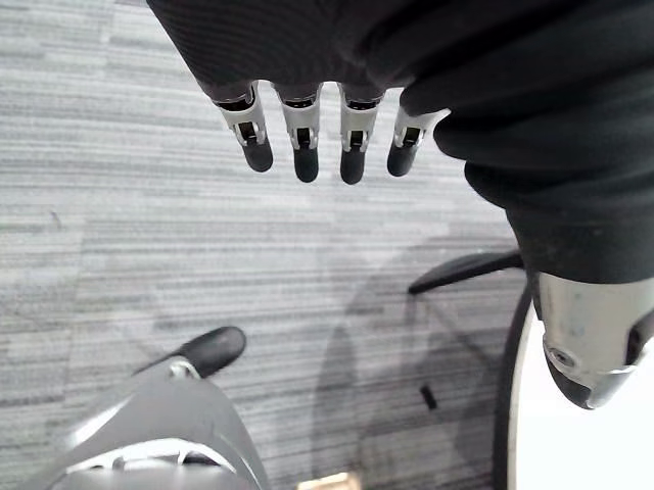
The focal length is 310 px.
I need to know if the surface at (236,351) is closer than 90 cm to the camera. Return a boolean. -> true
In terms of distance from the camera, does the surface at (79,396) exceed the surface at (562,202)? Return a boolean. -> true
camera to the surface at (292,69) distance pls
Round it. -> 8 cm
